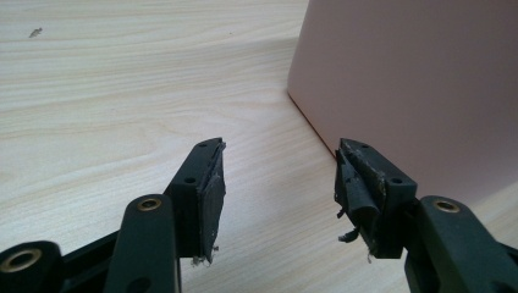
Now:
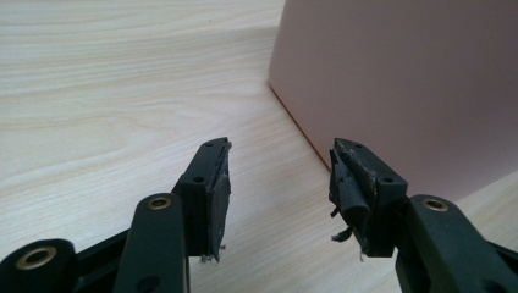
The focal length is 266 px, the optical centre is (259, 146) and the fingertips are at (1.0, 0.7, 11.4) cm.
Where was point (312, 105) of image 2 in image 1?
[330, 113]
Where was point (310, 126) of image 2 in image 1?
[329, 132]
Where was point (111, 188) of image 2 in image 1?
[144, 188]
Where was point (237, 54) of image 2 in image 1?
[257, 64]
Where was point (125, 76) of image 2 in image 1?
[154, 85]
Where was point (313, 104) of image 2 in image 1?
[331, 111]
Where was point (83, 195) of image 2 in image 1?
[115, 196]
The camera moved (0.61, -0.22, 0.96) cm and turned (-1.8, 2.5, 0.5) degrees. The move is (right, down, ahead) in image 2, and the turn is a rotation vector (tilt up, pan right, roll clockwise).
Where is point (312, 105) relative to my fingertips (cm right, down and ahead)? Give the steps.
Same point in image 1: (330, 113)
Lens distortion: small
Without the rotation = (330, 113) rotated by (1.8, -2.5, -0.5) degrees = (318, 104)
Parallax in x = 318 - 312 = 6 px, too small to triangulate
Depth ≈ 16.9 cm
Right of the camera = (x - centre x) · depth / focal length = (312 - 259) · 16.9 / 266 = 3.4 cm
Down from the camera = (y - centre y) · depth / focal length = (105 - 146) · 16.9 / 266 = -2.6 cm
Offset = (right, down, depth) - fingertips = (3.4, -2.6, 16.9) - (1.0, 0.7, 11.4) = (2.4, -3.3, 5.5) cm
Between the fingers? no
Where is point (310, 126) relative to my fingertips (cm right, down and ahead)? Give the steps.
Same point in image 1: (329, 132)
Lens distortion: small
Without the rotation = (329, 132) rotated by (1.8, -2.5, -0.5) degrees = (317, 123)
Parallax in x = 317 - 310 = 7 px, too small to triangulate
Depth ≈ 17.7 cm
Right of the camera = (x - centre x) · depth / focal length = (310 - 259) · 17.7 / 266 = 3.4 cm
Down from the camera = (y - centre y) · depth / focal length = (126 - 146) · 17.7 / 266 = -1.3 cm
Offset = (right, down, depth) - fingertips = (3.4, -1.3, 17.7) - (1.0, 0.7, 11.4) = (2.4, -2.0, 6.3) cm
Between the fingers? no
